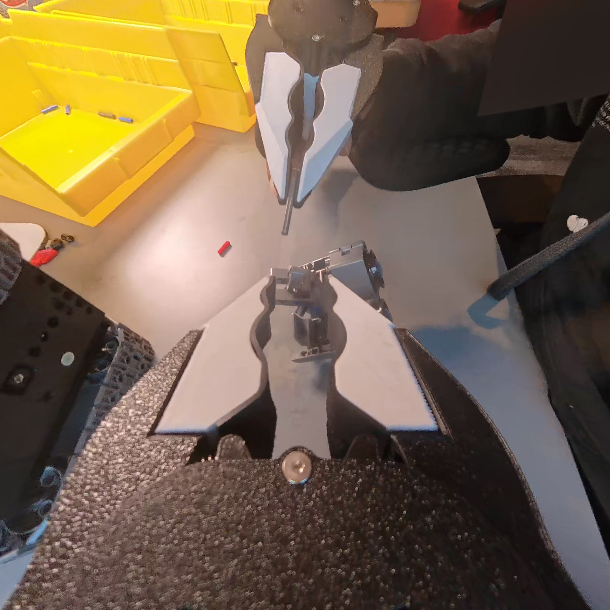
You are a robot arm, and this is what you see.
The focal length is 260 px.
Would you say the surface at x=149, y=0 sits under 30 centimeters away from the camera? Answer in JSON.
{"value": false}

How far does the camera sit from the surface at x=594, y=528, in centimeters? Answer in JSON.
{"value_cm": 14.2}

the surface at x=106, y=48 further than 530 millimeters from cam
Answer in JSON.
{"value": false}

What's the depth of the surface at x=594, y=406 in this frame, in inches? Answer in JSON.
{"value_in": 5.9}

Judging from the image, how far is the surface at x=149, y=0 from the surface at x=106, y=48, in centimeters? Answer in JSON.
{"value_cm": 22.0}

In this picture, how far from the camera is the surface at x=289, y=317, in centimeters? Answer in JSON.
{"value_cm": 21.4}

